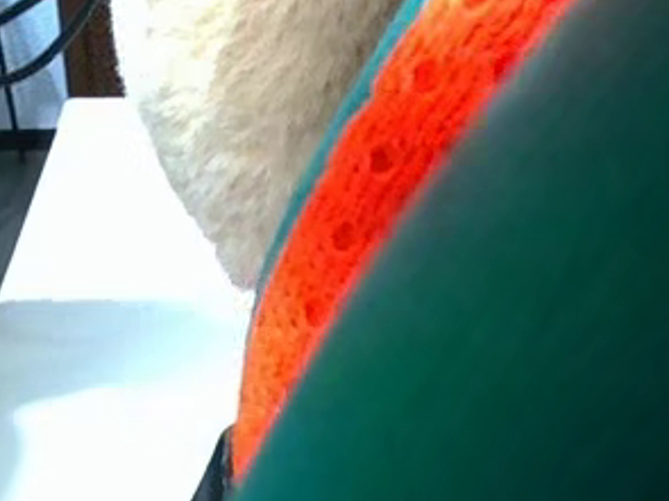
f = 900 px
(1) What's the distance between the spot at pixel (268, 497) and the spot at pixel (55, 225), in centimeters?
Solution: My estimate is 44.4 centimeters.
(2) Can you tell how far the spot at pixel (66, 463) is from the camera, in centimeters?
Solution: Looks like 32.1 centimeters.
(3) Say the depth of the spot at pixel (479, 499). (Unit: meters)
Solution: The spot at pixel (479, 499) sits about 0.059 meters away.
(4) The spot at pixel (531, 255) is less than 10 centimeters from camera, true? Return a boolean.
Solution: True
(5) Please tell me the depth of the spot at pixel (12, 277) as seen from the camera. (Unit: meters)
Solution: Depth: 0.432 meters.
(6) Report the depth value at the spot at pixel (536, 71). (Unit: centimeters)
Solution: Around 5.7 centimeters.
